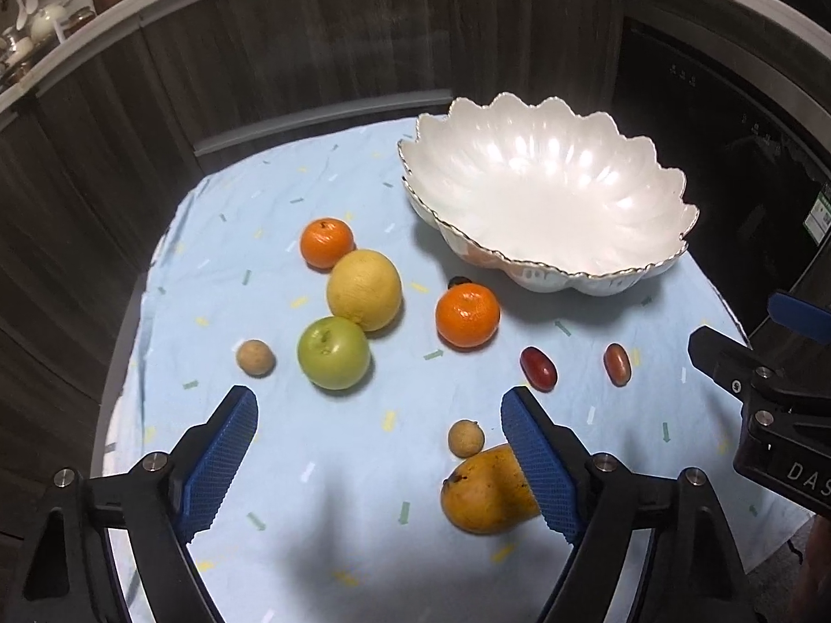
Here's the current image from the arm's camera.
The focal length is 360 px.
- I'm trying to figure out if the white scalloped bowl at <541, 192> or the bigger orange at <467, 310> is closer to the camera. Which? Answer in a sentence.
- Looking at the white scalloped bowl at <541, 192> and the bigger orange at <467, 310>, the camera sits closer to the bigger orange.
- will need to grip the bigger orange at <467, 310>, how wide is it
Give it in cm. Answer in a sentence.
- A gripper closing on the bigger orange at <467, 310> needs an opening of about 4.5 centimetres.
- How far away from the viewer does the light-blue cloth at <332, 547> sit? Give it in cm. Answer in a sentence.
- The camera is separated from the light-blue cloth at <332, 547> by 17.4 centimetres.
